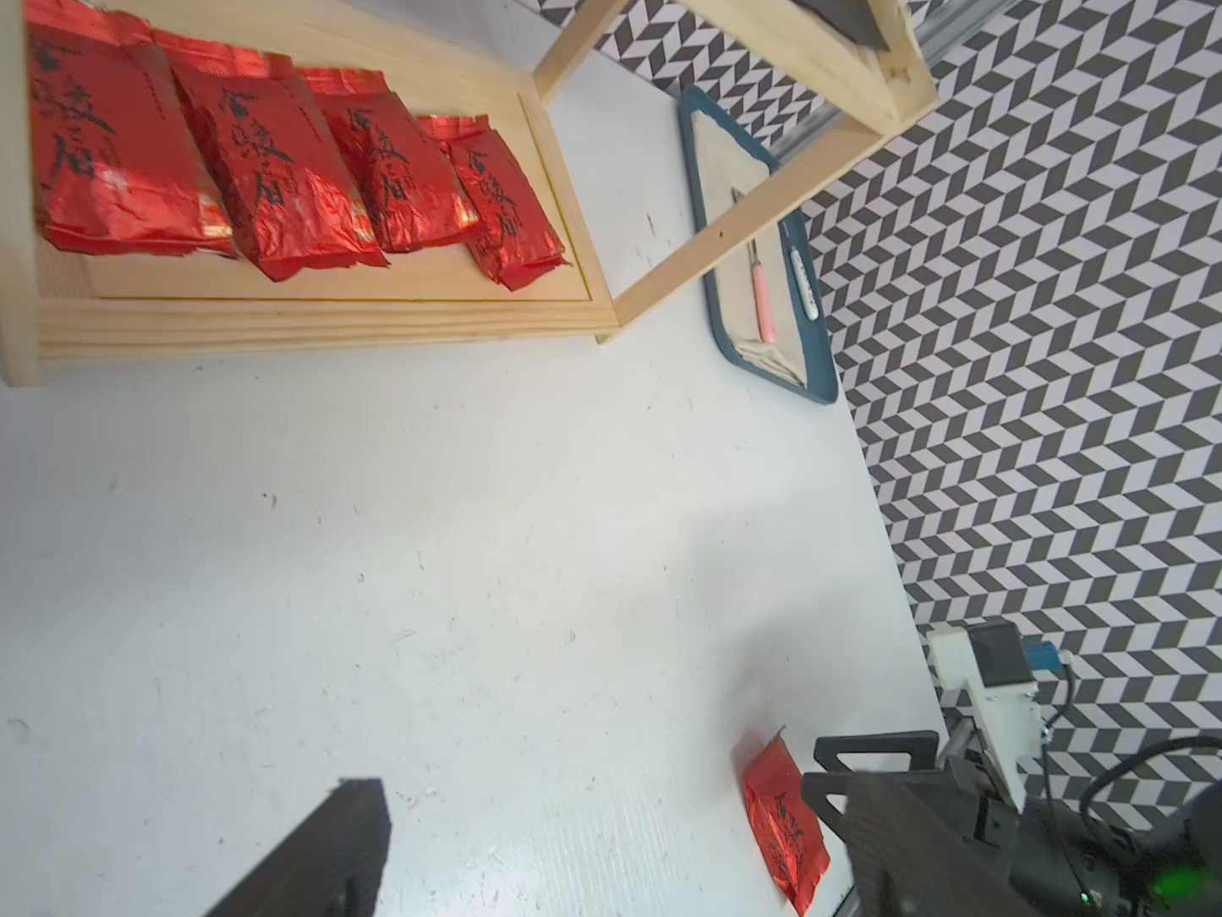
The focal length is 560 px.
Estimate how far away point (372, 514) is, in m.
0.274
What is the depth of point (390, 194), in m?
0.274
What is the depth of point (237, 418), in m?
0.245
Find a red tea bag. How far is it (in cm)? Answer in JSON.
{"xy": [127, 194], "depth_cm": 19.5}
